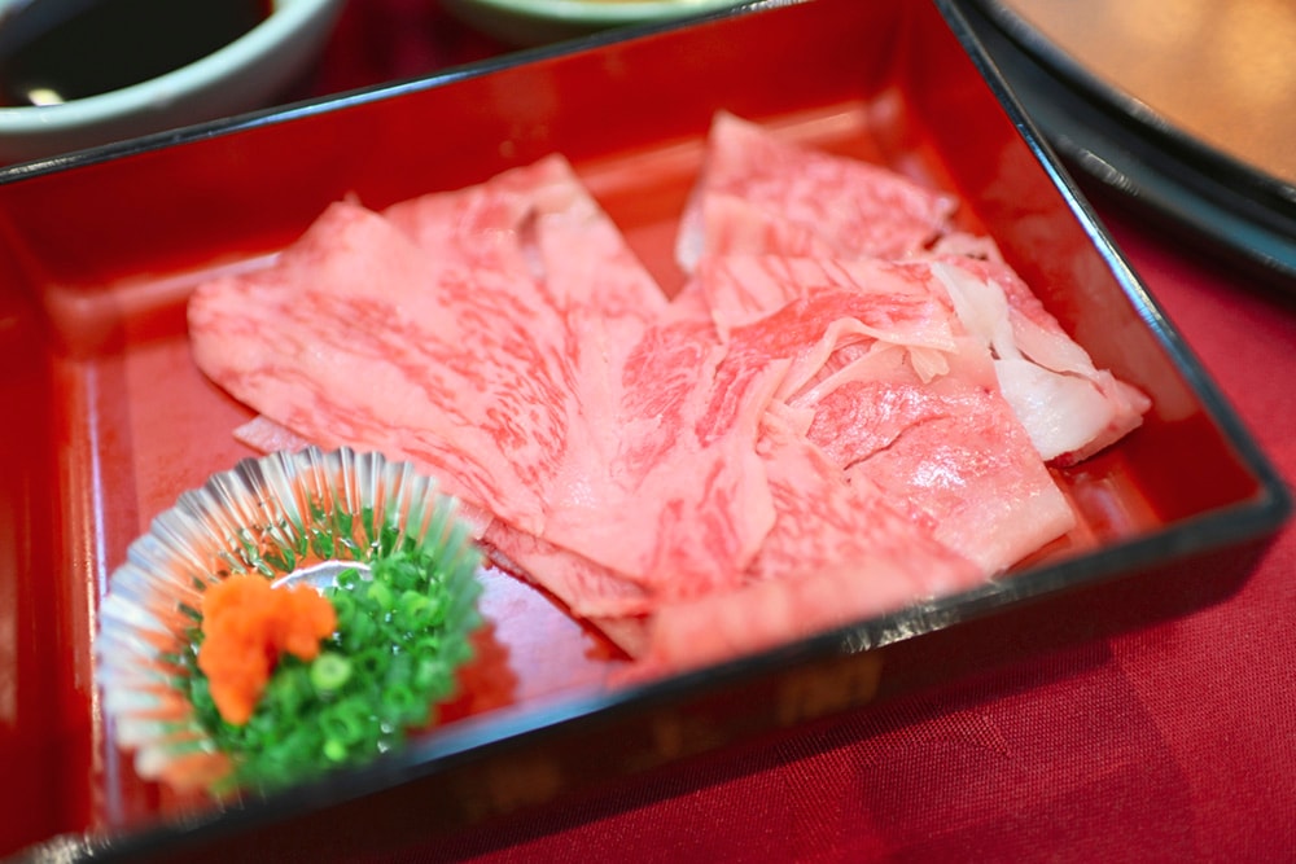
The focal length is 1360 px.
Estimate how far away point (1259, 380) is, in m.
0.268
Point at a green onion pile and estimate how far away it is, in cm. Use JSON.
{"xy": [355, 670], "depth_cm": 21.2}
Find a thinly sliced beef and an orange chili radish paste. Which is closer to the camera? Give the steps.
Thinly sliced beef: at (682, 394), depth ~ 25.1 cm
Orange chili radish paste: at (255, 636), depth ~ 20.1 cm
Compare the depths: 20.1 < 25.1
Answer: orange chili radish paste
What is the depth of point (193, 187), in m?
0.273
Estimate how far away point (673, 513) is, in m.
0.236
